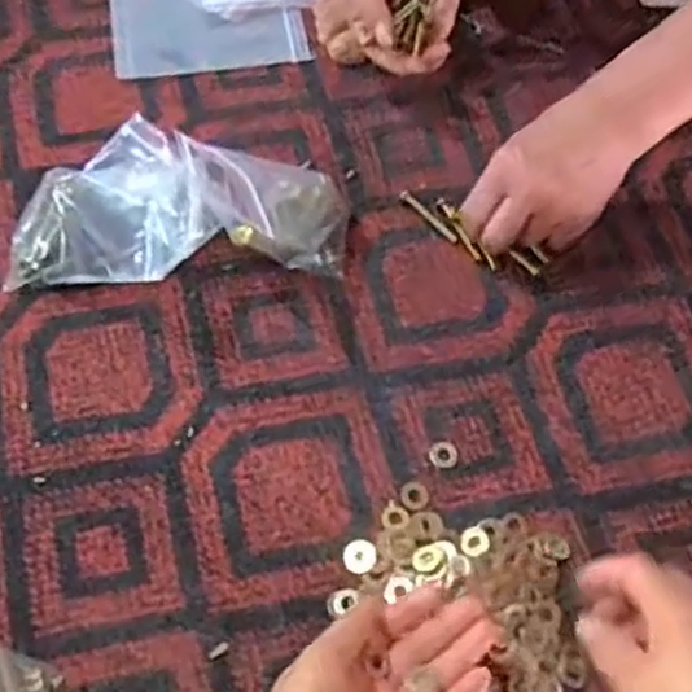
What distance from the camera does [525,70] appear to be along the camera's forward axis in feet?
2.199

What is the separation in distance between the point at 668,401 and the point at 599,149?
0.168 m

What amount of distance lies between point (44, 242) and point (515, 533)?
34.8 cm

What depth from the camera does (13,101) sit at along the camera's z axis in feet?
2.113

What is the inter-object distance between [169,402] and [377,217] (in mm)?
197

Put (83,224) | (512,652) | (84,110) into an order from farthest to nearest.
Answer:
(84,110) → (83,224) → (512,652)

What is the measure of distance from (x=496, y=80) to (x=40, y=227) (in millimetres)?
357

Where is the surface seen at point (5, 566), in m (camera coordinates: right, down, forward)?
(-0.196, 0.127, 0.492)

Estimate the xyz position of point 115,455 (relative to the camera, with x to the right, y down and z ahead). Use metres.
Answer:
(-0.141, 0.067, 0.524)

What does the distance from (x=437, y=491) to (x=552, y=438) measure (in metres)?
0.083

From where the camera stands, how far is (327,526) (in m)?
0.514

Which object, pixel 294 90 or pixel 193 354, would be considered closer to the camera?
pixel 193 354

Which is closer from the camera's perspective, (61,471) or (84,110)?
(61,471)

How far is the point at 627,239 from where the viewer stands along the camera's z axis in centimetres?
61.7

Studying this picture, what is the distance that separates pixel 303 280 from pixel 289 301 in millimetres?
18

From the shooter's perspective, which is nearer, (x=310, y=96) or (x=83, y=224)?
(x=83, y=224)

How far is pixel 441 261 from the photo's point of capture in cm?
59.9

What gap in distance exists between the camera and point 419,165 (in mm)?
636

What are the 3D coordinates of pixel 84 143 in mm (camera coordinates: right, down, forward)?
(-193, -150, 635)

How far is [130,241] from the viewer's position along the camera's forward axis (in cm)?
54.5

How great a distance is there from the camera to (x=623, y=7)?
73.2 cm

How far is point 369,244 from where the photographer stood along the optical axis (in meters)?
0.603

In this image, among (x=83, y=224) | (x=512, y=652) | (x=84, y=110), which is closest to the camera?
(x=512, y=652)
